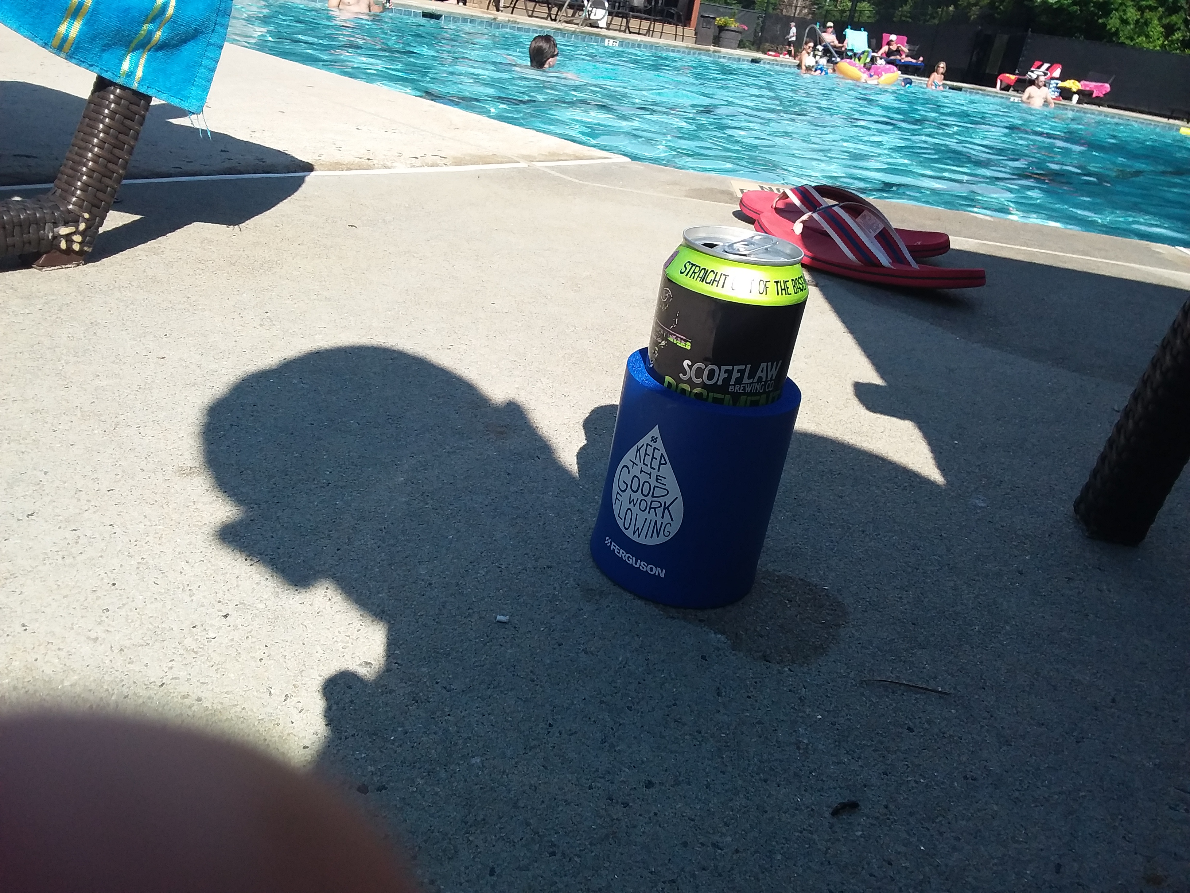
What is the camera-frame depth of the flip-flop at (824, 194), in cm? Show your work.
Opposite edges: (740, 196), (949, 239)
Real size across the view ≈ 29.2 cm
Apparent size = √((949 - 740)² + (239 - 196)²) = 213 px
Focal length ≈ 930 px
Distance = focal length × real size / apparent size = 930 × 29.2 / 213 = 127.5 cm
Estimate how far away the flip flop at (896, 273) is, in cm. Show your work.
Opposite edges: (758, 218), (986, 280)
Real size across the view ≈ 28.2 cm
Apparent size = √((986 - 758)² + (280 - 218)²) = 236 px
Distance = focal length × real size / apparent size = 930 × 28.2 / 236 = 111.1 cm
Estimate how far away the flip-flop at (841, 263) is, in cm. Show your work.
Opposite edges: (759, 216), (985, 274)
Real size across the view ≈ 27.9 cm
Apparent size = √((985 - 759)² + (274 - 216)²) = 233 px
Distance = focal length × real size / apparent size = 930 × 27.9 / 233 = 111.4 cm
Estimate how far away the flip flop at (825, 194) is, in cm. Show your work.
Opposite edges: (740, 198), (949, 239)
Real size across the view ≈ 29.2 cm
Apparent size = √((949 - 740)² + (239 - 198)²) = 213 px
Distance = focal length × real size / apparent size = 930 × 29.2 / 213 = 127.5 cm
